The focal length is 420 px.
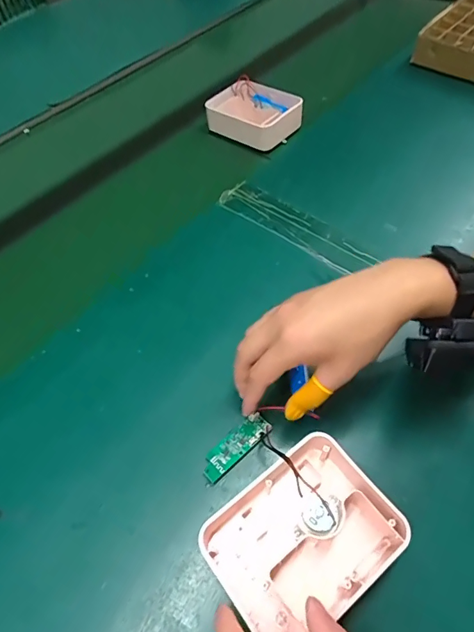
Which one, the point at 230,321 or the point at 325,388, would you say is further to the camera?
the point at 230,321

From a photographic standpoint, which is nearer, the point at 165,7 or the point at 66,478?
the point at 66,478

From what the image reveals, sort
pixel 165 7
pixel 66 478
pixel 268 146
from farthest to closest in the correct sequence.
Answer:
pixel 165 7, pixel 268 146, pixel 66 478

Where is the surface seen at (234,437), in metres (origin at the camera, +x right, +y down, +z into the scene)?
(-0.003, 0.107, 0.373)

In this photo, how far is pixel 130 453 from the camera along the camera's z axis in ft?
1.60

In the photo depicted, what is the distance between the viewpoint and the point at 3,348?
1.564 ft

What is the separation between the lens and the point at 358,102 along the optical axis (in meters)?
0.69

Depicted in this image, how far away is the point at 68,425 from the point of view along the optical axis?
483 mm

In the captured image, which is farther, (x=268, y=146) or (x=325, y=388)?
(x=268, y=146)

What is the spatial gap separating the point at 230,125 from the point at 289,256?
0.26m

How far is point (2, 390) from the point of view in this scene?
468mm

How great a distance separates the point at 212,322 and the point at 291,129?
340 millimetres

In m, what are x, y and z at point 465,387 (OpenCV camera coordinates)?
(0.209, 0.065, 0.386)

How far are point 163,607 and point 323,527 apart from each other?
134 mm

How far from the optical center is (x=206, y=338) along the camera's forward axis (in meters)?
0.50

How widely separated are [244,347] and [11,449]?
291 millimetres

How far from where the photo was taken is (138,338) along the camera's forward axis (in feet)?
1.66

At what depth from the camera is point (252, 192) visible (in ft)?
1.84

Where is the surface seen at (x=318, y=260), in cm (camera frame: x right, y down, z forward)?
(9.4, -6.4, 48.9)

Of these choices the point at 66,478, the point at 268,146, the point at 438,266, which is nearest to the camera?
the point at 438,266

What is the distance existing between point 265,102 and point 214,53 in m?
0.71

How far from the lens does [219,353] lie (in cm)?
50.1

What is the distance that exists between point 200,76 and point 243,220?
97.3 cm
